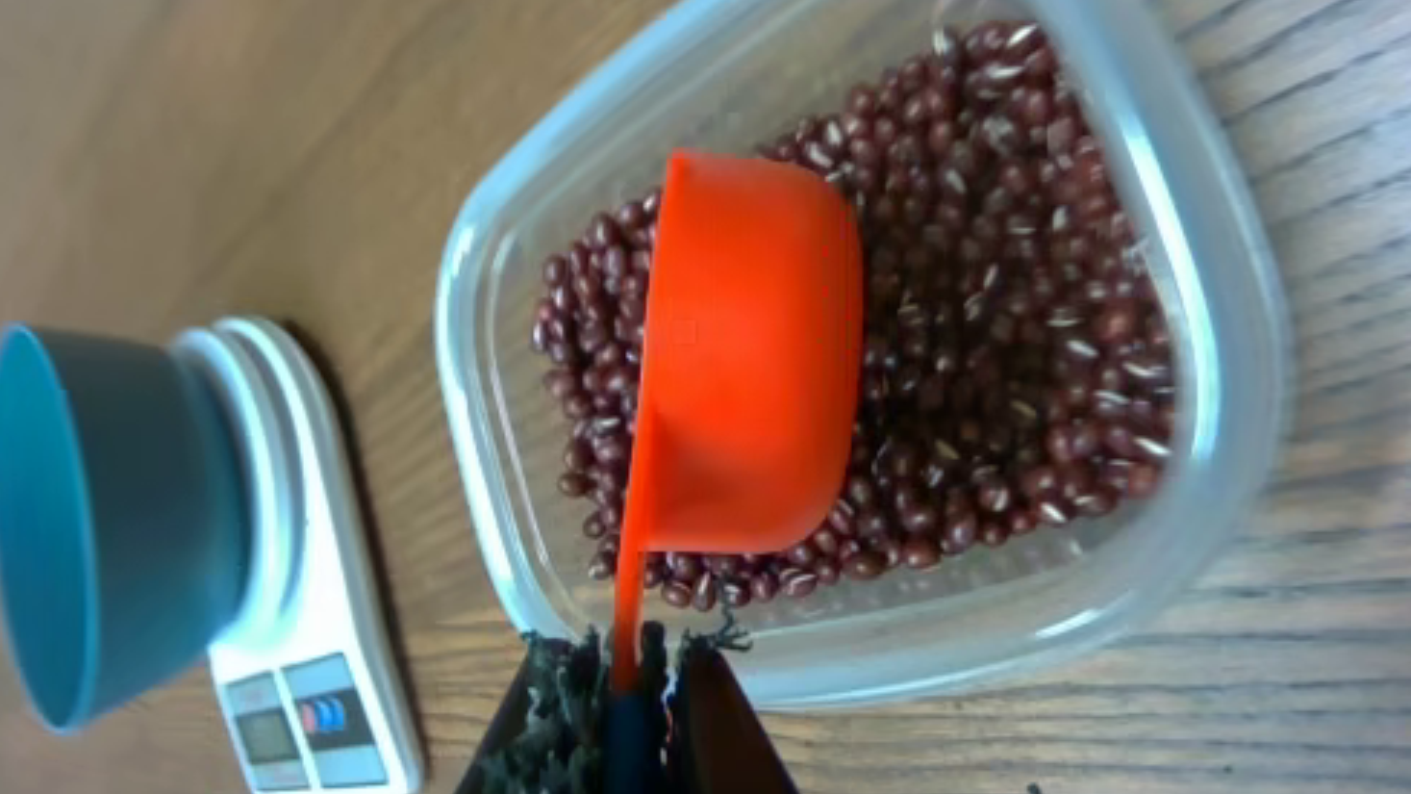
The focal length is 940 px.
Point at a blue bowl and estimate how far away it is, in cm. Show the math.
Location: (119, 515)
Opposite edges: (96, 338), (138, 694)
Span in the image = √((138 − 96)² + (694 − 338)²) = 358 px
Real span ≈ 13.8 cm
Depth = focal length × real span ÷ span in the image = 940 × 13.8 ÷ 358 = 36.2 cm
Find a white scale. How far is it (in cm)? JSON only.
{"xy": [304, 671], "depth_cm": 39.8}
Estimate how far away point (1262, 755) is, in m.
0.17
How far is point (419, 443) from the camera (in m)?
0.36
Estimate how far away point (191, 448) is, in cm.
36.2
